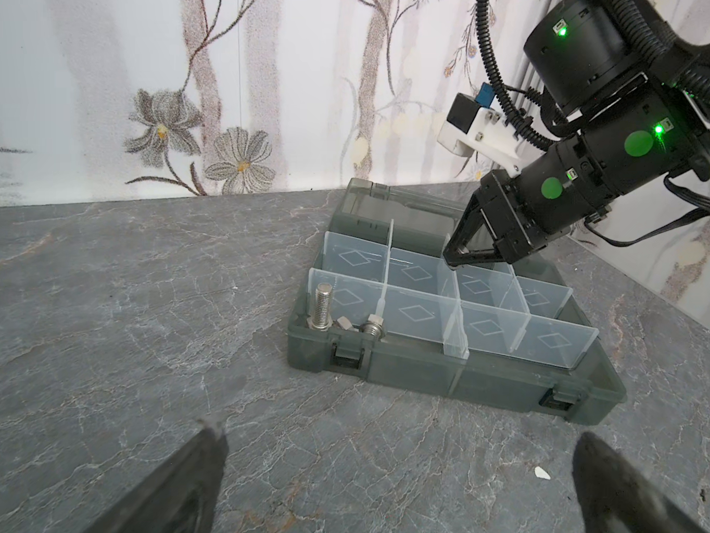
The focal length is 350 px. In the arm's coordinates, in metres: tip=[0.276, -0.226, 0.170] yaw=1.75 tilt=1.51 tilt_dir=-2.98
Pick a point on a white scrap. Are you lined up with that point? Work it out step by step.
White scrap: pixel (542, 473)
Where the gripper would land if lowered straight down: below the image
Gap right in the image ~ 0.156 m
Gap up in the image ~ 0.093 m
Image right, in the arm's axes = (cos(yaw), sin(yaw)) = (cos(1.75), sin(1.75)) = (-0.178, 0.984)
Image up, in the arm's axes = (-sin(yaw), cos(yaw)) = (-0.984, -0.178)
Move = gap right * image right + gap up * image up = 0.156 * (-0.178, 0.984) + 0.093 * (-0.984, -0.178) = (-0.119, 0.137) m
Goal = tip + move = (0.276, -0.226) + (-0.119, 0.137) = (0.157, -0.089) m
Length of the move = sqrt((-0.119)**2 + 0.137**2) = 0.181 m
Lined up (within 0.02 m)? 0.181 >= 0.02, so no
